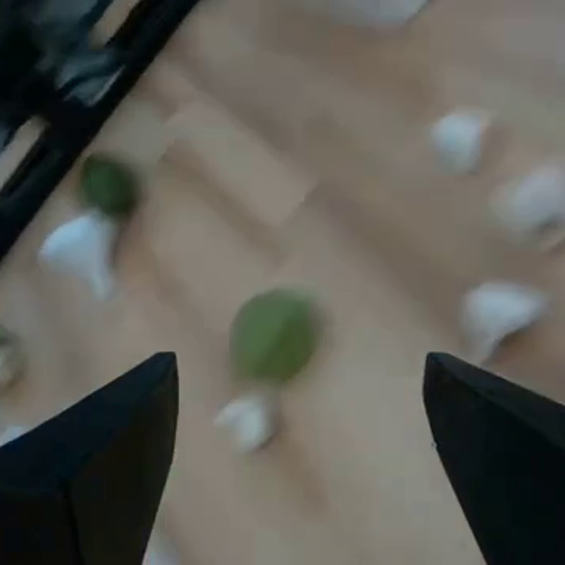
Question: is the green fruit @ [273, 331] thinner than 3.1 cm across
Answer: no

